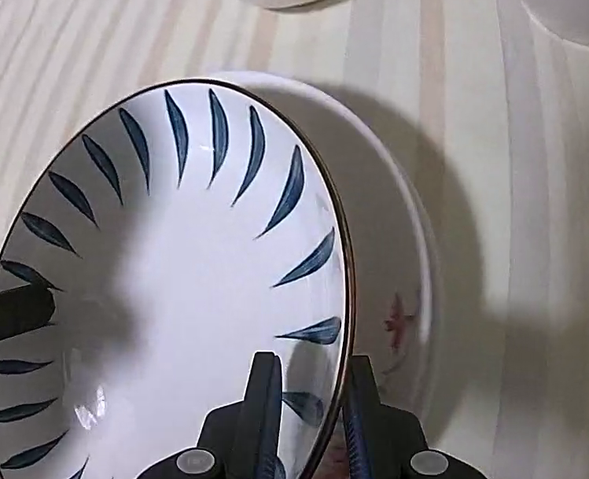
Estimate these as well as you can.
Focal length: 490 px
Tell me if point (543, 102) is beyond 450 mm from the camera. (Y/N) N
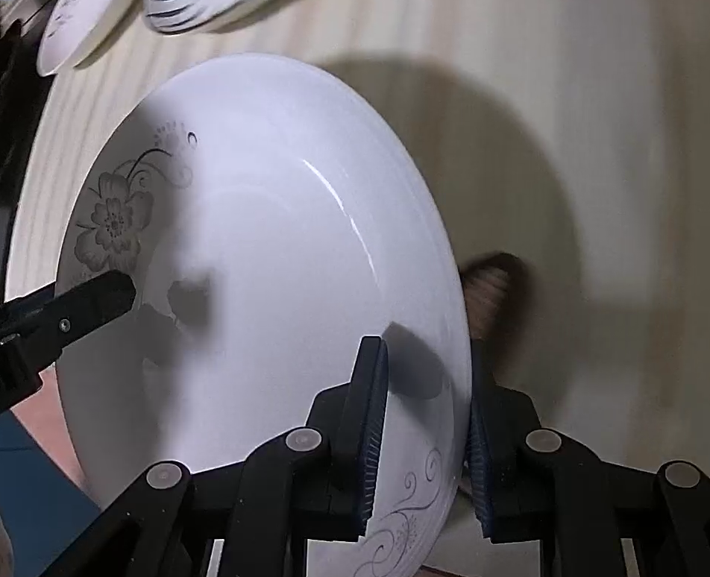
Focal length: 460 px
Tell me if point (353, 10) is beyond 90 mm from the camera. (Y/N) Y
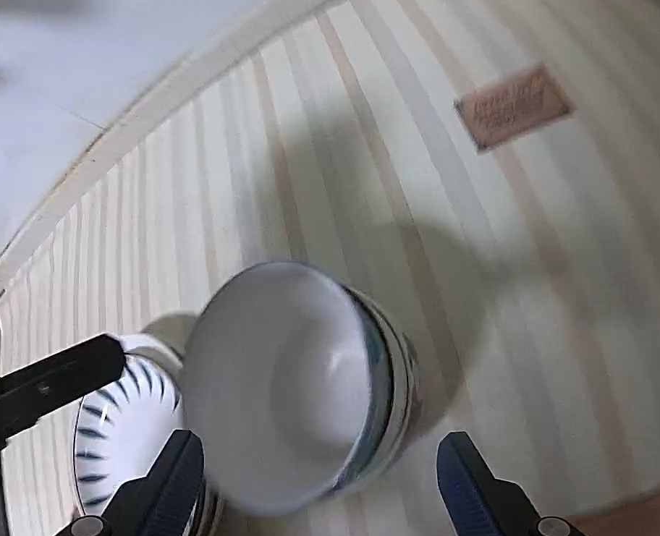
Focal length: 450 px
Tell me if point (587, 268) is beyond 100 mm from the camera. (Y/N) Y
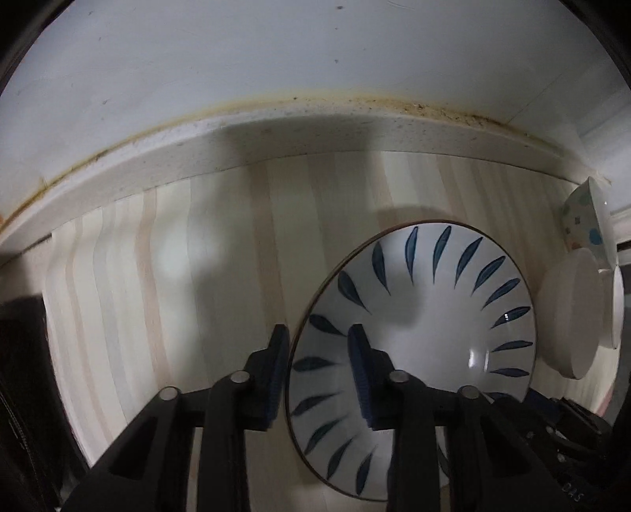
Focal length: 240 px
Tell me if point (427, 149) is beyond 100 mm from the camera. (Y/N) Y
